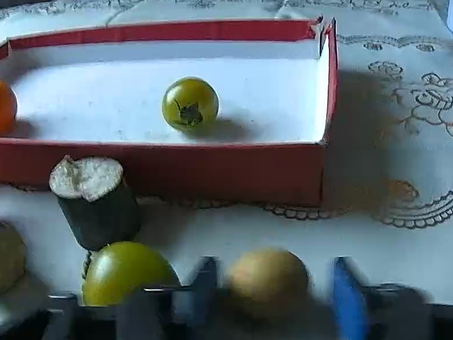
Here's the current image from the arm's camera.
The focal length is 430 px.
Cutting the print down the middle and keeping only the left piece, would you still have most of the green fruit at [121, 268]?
Yes
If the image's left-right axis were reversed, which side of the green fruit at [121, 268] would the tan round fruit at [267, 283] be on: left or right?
Left
